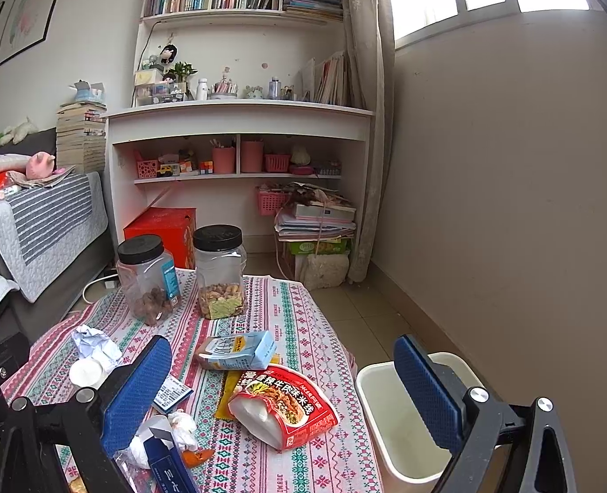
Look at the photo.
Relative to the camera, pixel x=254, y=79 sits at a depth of 115.7 cm.
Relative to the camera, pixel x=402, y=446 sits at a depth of 45.8 cm.
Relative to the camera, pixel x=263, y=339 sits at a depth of 35.5 cm.
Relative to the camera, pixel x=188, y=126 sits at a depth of 81.3 cm.
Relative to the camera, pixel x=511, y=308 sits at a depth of 52.0 cm.
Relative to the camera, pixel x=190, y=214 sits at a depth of 115.1 cm.
